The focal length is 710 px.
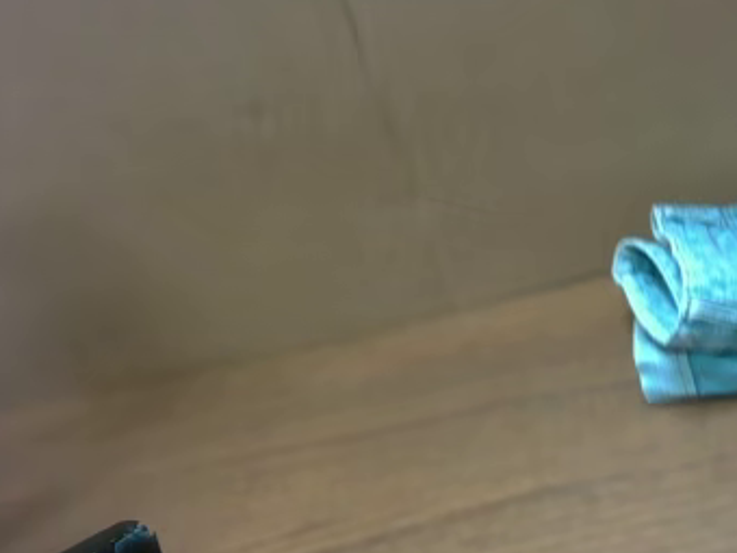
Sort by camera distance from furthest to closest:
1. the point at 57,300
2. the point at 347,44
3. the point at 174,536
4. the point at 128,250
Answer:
the point at 57,300, the point at 128,250, the point at 347,44, the point at 174,536

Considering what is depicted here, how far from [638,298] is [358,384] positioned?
0.830 ft

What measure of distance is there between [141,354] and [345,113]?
0.35 m

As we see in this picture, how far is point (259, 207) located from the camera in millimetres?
653

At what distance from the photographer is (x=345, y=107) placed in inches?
23.24

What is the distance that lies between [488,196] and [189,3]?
0.28 meters

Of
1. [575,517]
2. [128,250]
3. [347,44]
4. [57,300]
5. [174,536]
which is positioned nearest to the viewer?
[575,517]

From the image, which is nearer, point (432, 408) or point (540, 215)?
point (432, 408)

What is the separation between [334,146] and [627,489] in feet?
1.20

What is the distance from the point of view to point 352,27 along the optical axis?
1.826 ft

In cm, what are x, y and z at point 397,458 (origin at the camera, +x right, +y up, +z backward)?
(2.2, -13.1, -50.4)

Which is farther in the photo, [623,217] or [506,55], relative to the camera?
[623,217]

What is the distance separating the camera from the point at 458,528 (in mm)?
422

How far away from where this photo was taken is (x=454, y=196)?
612mm

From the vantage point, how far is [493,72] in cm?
55.3

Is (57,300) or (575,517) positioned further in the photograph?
(57,300)

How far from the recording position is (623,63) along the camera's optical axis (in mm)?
530

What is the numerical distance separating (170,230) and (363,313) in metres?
0.19

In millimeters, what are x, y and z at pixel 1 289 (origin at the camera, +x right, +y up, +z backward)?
(-351, -14, -751)

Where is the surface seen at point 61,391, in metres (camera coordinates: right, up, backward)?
(-0.322, -0.124, -0.811)

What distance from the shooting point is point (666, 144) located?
55.4 cm

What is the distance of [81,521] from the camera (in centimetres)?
59.2

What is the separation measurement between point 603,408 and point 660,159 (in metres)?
0.23
